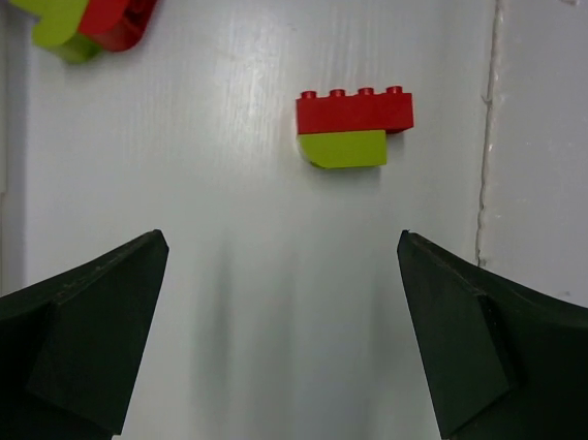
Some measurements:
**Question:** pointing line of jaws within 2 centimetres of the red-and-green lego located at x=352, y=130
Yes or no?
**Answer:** no

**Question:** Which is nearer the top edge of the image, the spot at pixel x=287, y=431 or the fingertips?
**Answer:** the fingertips

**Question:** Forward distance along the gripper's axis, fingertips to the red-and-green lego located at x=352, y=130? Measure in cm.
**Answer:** ~8.3 centimetres

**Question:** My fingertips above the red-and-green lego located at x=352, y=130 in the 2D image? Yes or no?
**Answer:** no

